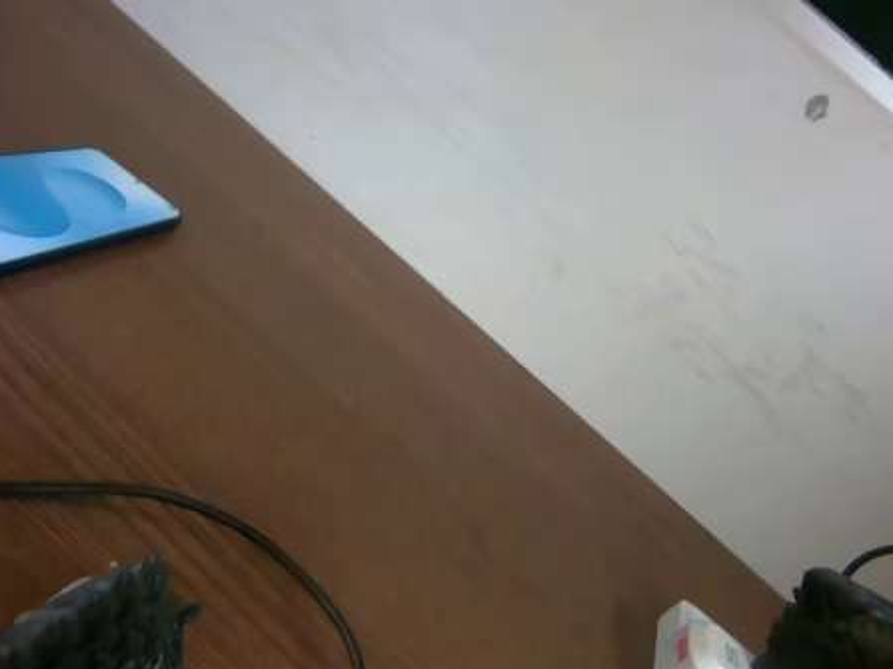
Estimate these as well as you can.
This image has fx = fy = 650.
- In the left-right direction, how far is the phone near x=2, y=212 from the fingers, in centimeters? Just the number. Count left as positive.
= 25.3
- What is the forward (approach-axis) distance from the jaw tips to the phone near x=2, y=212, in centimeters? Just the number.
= 26.0
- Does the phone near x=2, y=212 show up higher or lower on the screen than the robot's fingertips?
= higher
